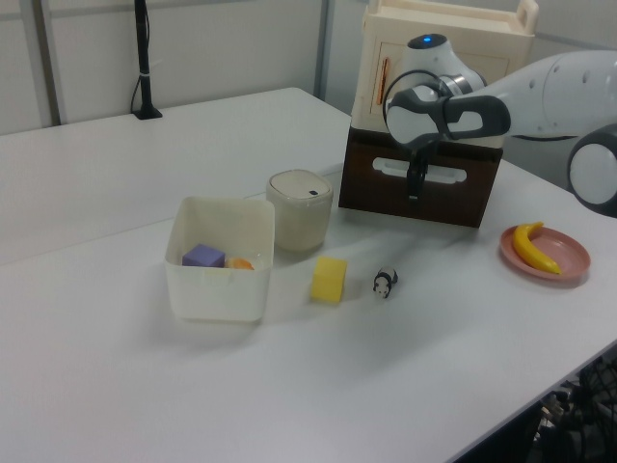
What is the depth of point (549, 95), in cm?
75.0
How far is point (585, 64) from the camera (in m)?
0.715
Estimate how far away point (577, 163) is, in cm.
66.3
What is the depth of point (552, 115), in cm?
75.6
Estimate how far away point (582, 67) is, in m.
0.716
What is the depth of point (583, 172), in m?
0.653
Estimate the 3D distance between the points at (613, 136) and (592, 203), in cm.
7.5
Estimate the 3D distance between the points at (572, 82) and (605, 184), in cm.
15.9
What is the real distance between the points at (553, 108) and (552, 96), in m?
0.015
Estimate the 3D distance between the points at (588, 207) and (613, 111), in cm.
11.9
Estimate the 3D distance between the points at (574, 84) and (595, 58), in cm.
3.8
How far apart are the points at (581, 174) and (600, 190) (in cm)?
2.8
